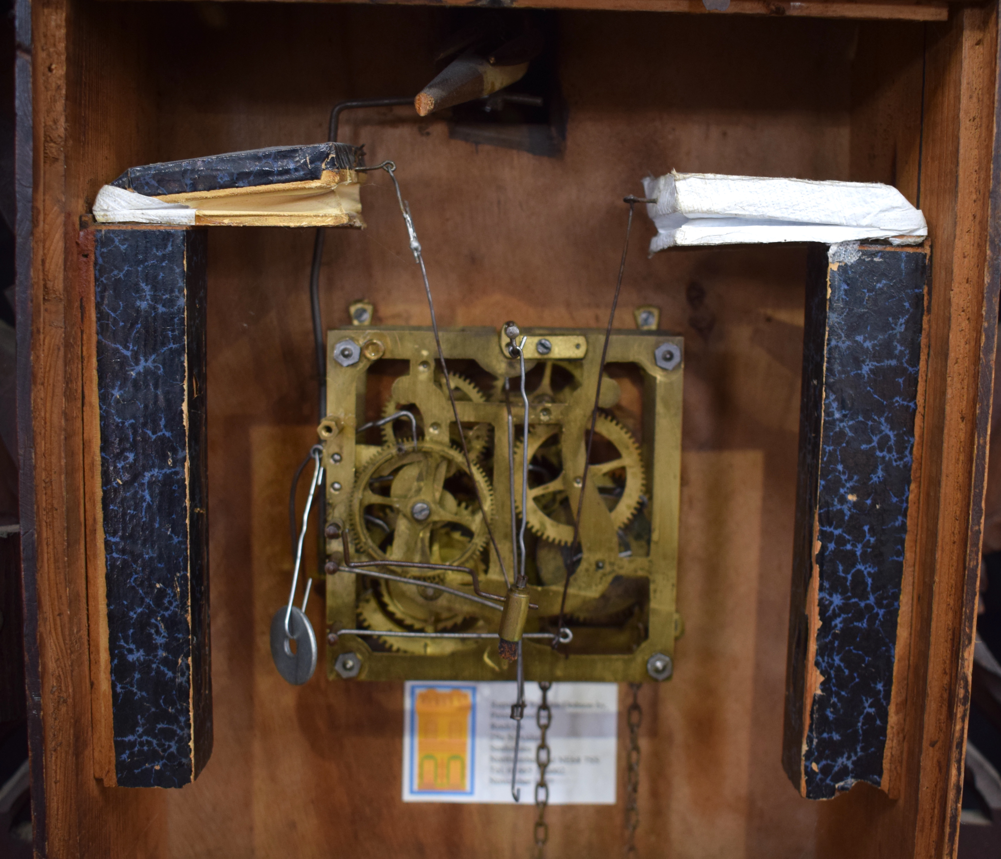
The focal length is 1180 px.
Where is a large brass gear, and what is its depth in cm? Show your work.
Pixel: (420, 506)
Opposite edges: (351, 495), (491, 517)
Size in pixels = sqrt((491 - 351)**2 + (517 - 495)**2) = 142 px
True size ~ 4.3 cm
Depth = focal length * true size / size in pixels = 1180 * 4.3 / 142 = 35.7 cm
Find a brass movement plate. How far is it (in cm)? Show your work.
Pixel: (453, 520)
Opposite edges: (324, 460), (676, 535)
Size in pixels = sqrt((676 - 324)**2 + (535 - 460)**2) = 360 px
True size ~ 11.1 cm
Depth = focal length * true size / size in pixels = 1180 * 11.1 / 360 = 36.4 cm
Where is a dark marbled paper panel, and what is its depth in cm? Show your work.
Pixel: (154, 497)
Opposite edges: (146, 232), (162, 785)
Size in pixels = sqrt((162 - 146)**2 + (785 - 232)**2) = 553 px
True size ~ 15.5 cm
Depth = focal length * true size / size in pixels = 1180 * 15.5 / 553 = 33.1 cm
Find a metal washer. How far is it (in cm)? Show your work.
Pixel: (303, 646)
Opposite edges: (283, 606), (299, 685)
Size in pixels = sqrt((299 - 283)**2 + (685 - 606)**2) = 81 px
True size ~ 2.4 cm
Depth = focal length * true size / size in pixels = 1180 * 2.4 / 81 = 35.0 cm
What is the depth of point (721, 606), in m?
0.391
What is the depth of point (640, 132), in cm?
37.4
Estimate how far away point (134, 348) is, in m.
0.325
